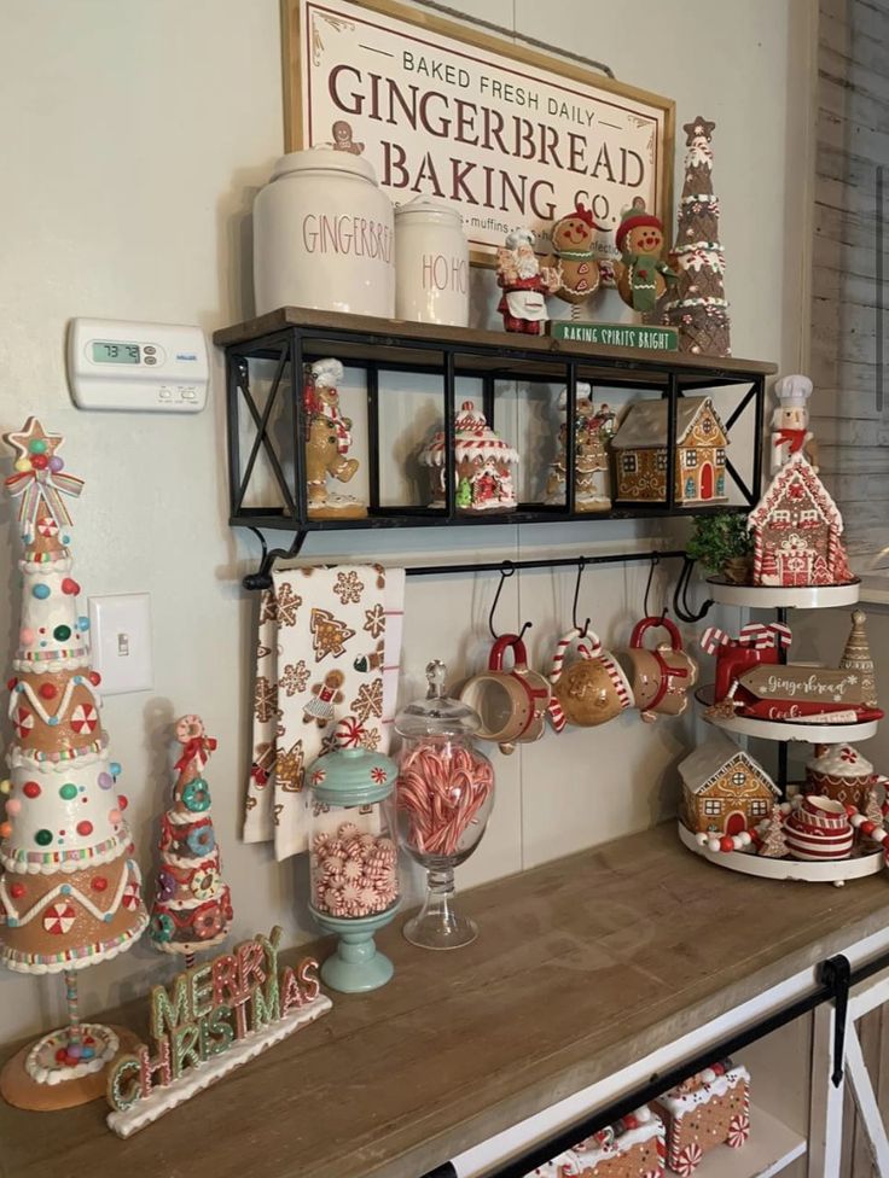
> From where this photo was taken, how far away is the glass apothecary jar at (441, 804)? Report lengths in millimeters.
Depth: 1877 millimeters.
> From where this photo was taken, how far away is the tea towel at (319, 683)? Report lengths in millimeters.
Depth: 1847 millimeters.
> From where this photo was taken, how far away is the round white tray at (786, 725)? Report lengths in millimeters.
Depth: 2092 millimeters.
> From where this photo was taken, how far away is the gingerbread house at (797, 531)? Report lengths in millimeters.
Depth: 2144 millimeters.
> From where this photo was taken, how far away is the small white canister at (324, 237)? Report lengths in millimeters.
Depth: 1684 millimeters.
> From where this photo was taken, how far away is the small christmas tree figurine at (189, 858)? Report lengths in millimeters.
Depth: 1715 millimeters.
